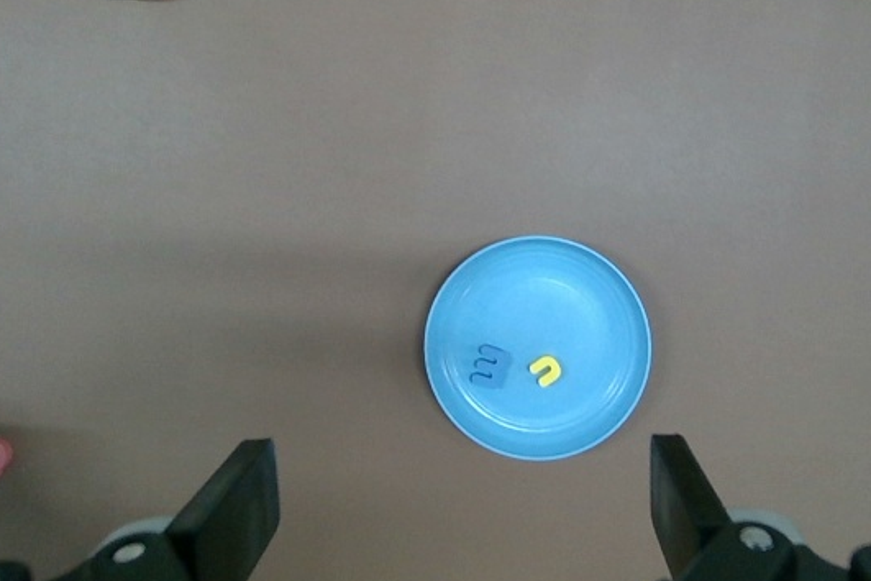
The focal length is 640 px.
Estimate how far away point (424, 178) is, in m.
0.572
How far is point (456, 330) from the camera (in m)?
0.566
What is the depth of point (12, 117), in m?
0.583
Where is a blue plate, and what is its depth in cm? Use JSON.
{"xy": [538, 343], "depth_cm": 56.8}
